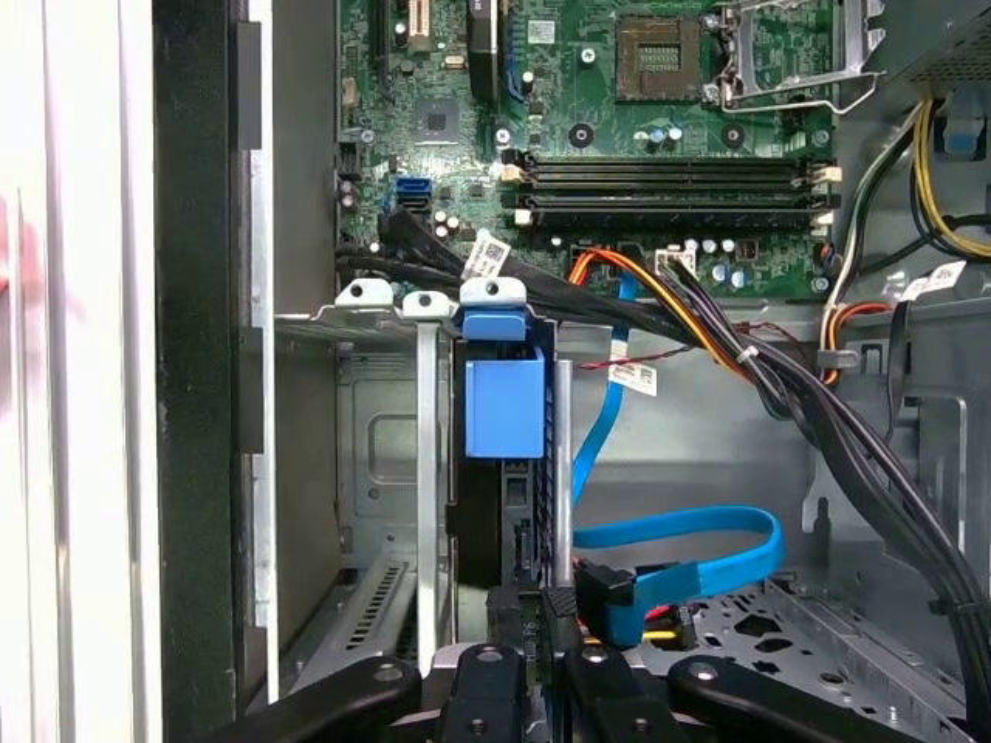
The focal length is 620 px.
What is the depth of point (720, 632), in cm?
26.8
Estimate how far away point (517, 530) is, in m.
0.17
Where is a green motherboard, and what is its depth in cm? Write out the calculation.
Pixel: (600, 78)
Edge pixels: (347, 150), (830, 150)
Size in the image = 830 - 347 = 483 px
True size ~ 23.9 cm
Distance from the camera = focal length * true size / size in the image = 620 * 23.9 / 483 = 30.7 cm
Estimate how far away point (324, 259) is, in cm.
27.1
